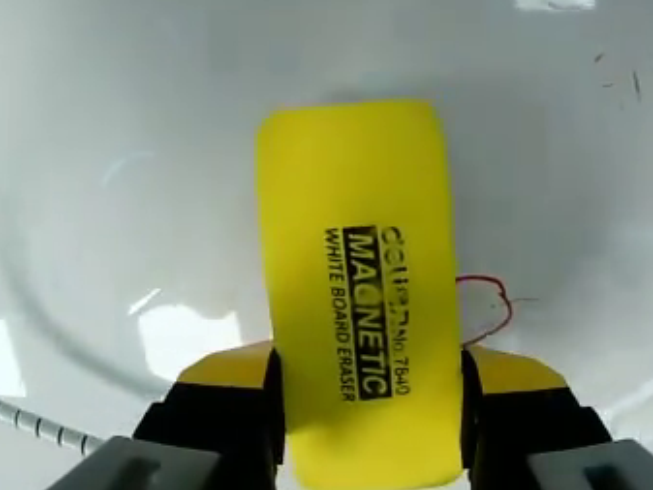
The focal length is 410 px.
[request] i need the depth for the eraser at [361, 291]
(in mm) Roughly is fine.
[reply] ~98 mm
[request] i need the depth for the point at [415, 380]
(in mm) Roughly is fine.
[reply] ~98 mm
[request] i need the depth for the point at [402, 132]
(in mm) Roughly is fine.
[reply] ~97 mm
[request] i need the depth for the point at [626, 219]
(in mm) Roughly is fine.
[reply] ~131 mm
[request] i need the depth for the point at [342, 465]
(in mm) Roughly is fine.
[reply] ~101 mm
